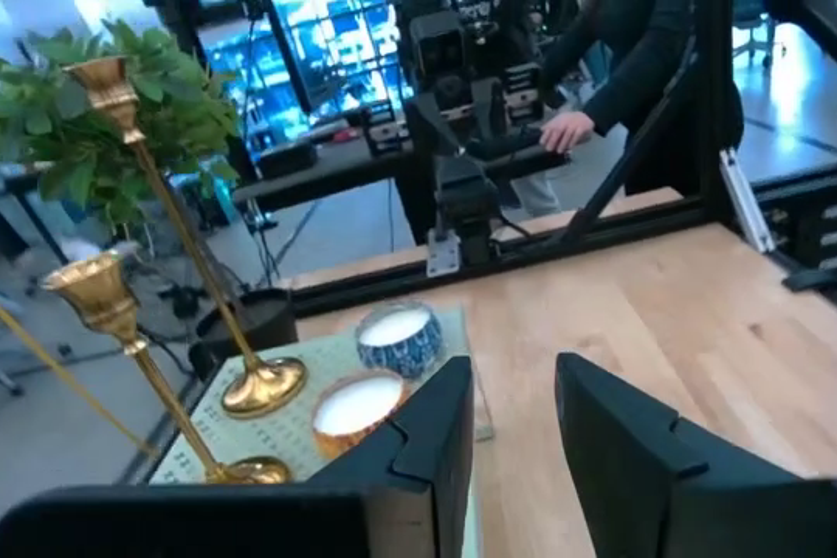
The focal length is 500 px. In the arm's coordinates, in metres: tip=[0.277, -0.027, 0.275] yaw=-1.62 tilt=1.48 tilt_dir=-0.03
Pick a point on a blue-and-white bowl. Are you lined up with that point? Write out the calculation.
Blue-and-white bowl: at (399, 334)
Going straight down, the gripper lands: below the image
Error right in the image ≈ -0.078 m
Error up in the image ≈ 0.207 m
Image right, in the arm's axes = (cos(yaw), sin(yaw)) = (cos(-1.62), sin(-1.62)) = (-0.049, -0.999)
Image up, in the arm's axes = (-sin(yaw), cos(yaw)) = (0.999, -0.049)
Move = error right × image right + error up × image up = -0.078 × (-0.049, -0.999) + 0.207 × (0.999, -0.049) = (0.211, 0.068) m
Target = tip + move = (0.277, -0.027) + (0.211, 0.068) = (0.488, 0.041) m
Length of the move = √(0.211² + 0.068²) = 0.222 m
Lined up (within 0.02 m)? 0.222 ≥ 0.02, so no
